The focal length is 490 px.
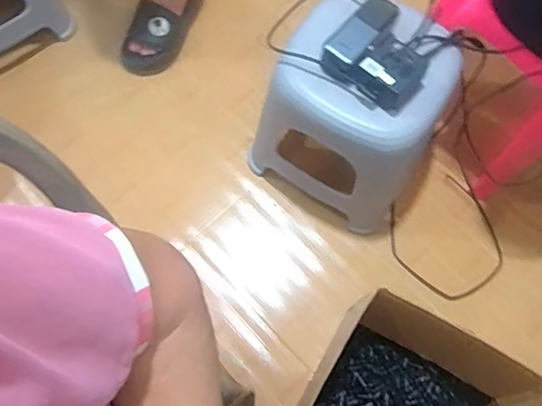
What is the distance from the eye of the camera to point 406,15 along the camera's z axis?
78.0 centimetres

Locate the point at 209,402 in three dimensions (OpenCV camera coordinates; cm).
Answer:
(-4.6, 14.9, 36.5)

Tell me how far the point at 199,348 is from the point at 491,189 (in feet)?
2.697

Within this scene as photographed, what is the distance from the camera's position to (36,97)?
1081 millimetres

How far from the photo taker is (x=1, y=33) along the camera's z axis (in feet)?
3.384

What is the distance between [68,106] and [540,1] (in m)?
0.928

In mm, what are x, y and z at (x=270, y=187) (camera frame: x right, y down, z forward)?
(-1, -32, 1012)

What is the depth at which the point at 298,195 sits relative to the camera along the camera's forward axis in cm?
101.0

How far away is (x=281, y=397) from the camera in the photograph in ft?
2.915

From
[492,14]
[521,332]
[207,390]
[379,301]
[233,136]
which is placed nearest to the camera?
[207,390]

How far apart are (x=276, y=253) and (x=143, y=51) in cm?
53.6

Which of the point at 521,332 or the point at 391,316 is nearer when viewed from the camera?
the point at 391,316

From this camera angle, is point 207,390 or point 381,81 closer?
point 207,390

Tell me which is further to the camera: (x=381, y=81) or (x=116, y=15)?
(x=116, y=15)

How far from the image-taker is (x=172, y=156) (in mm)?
1072

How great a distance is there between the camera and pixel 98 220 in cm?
30.1

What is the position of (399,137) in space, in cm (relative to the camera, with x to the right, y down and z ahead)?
(19.2, -9.8, 73.3)

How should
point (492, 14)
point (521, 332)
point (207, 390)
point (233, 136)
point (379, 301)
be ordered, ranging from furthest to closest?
1. point (233, 136)
2. point (521, 332)
3. point (492, 14)
4. point (379, 301)
5. point (207, 390)

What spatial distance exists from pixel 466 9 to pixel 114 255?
2.466 feet

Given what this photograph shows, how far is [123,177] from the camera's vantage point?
1.051 metres

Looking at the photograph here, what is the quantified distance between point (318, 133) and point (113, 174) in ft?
1.595

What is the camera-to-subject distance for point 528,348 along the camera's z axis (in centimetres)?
91.1

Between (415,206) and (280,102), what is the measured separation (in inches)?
15.28
